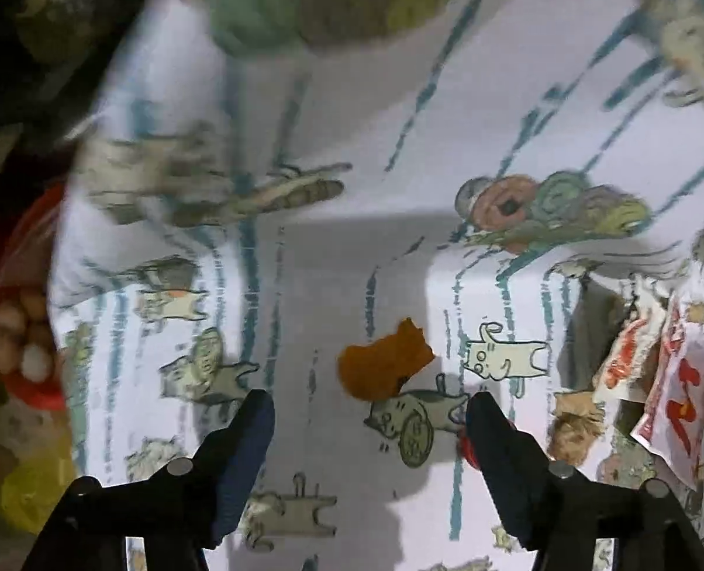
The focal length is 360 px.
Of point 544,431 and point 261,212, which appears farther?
point 544,431

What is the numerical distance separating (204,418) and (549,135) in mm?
180

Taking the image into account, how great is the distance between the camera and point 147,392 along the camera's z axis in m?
0.157

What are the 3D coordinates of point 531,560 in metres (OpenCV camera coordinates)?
(0.099, 0.152, 0.137)

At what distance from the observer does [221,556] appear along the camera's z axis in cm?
13.2

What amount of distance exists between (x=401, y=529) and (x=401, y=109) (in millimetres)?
174

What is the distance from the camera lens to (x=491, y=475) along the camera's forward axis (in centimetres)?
8.4

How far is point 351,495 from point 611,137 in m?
0.175

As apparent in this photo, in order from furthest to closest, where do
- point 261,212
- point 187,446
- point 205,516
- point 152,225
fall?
point 187,446 > point 261,212 > point 152,225 > point 205,516

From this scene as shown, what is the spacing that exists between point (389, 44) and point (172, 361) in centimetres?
16.8

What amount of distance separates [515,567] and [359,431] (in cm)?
12.2

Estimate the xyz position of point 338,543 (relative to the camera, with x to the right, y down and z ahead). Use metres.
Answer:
(-0.008, 0.123, 0.139)

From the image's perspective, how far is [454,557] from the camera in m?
0.138

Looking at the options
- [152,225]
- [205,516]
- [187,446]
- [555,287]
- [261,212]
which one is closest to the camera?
[205,516]

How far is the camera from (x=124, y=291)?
0.170 m

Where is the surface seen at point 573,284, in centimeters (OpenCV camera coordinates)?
(13.9, -0.2, 19.5)

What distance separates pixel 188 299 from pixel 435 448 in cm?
14.6

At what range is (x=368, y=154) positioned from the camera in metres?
0.101

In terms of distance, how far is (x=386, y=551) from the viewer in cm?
13.9

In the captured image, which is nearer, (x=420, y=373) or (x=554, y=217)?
(x=554, y=217)

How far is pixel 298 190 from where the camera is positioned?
0.111 meters

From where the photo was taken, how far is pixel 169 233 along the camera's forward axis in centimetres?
10.1
